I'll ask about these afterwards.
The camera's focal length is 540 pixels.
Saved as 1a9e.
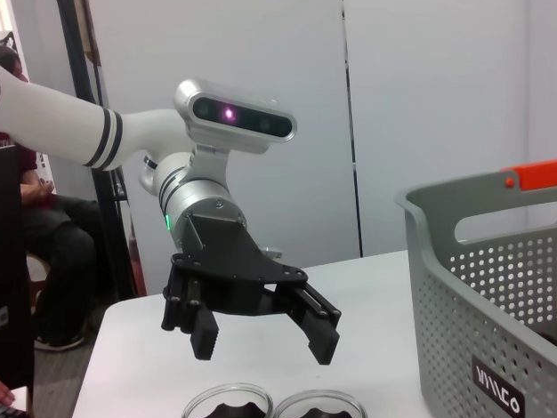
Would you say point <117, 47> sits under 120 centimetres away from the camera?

Yep

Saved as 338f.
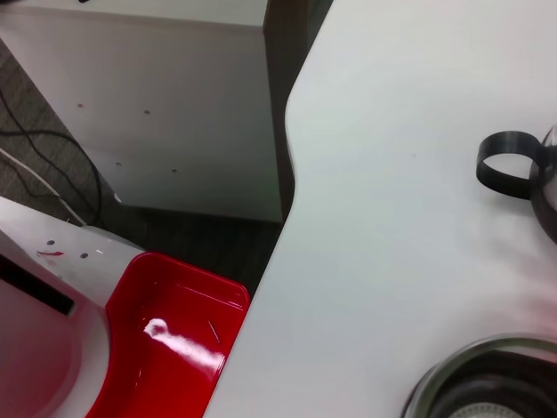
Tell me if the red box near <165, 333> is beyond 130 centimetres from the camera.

Nope

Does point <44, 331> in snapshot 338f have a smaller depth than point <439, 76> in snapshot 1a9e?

Yep

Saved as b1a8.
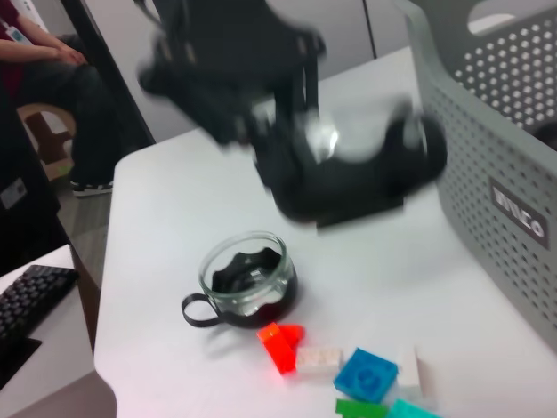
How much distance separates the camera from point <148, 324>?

Approximately 47.9 centimetres

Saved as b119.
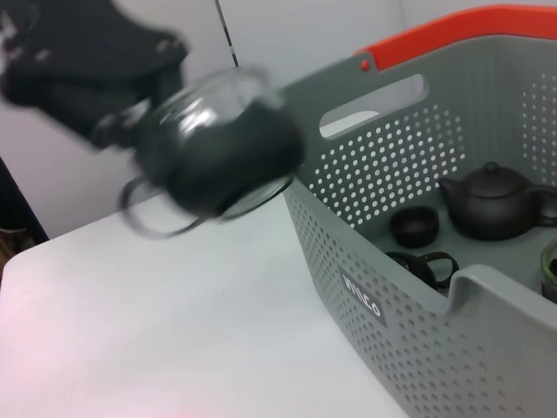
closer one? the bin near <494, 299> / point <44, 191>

The bin near <494, 299>

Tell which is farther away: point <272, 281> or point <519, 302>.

Point <272, 281>

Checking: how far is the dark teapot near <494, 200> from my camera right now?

Approximately 48.9 centimetres

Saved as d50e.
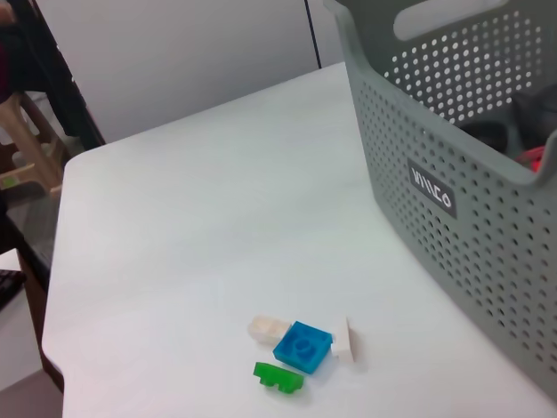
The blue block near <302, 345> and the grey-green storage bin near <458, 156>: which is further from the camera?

The blue block

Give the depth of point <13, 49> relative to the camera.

Approximately 221.5 centimetres

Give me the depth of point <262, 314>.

Approximately 42.8 centimetres

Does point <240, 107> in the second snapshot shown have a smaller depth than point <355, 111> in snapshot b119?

Yep

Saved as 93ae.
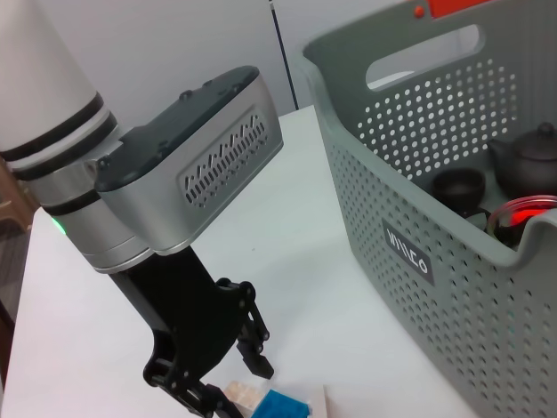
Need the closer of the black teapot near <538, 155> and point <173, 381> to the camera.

Point <173, 381>

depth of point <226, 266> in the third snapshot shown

Approximately 46.3 centimetres

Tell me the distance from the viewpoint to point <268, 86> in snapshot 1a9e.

Approximately 92.2 centimetres

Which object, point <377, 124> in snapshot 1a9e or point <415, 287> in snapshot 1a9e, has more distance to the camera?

Point <377, 124> in snapshot 1a9e

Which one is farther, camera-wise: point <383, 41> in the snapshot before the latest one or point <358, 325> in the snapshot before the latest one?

Point <383, 41> in the snapshot before the latest one

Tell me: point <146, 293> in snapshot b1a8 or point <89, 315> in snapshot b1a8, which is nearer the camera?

Point <146, 293> in snapshot b1a8

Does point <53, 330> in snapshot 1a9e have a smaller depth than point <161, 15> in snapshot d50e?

Nope

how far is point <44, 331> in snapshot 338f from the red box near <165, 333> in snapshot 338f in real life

Approximately 20.1 centimetres

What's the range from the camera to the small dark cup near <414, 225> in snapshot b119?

Approximately 53.2 centimetres

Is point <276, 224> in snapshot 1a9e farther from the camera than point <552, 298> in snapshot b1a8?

Yep

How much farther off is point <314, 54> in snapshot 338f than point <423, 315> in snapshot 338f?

Approximately 5.9 centimetres

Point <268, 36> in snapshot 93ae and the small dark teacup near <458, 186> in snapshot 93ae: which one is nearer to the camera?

The small dark teacup near <458, 186> in snapshot 93ae

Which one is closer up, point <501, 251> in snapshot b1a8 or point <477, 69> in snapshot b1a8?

Point <501, 251> in snapshot b1a8

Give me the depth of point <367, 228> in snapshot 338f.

Approximately 23.8 centimetres

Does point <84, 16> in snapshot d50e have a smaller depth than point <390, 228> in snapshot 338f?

Nope

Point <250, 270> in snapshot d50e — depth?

Approximately 47.7 centimetres

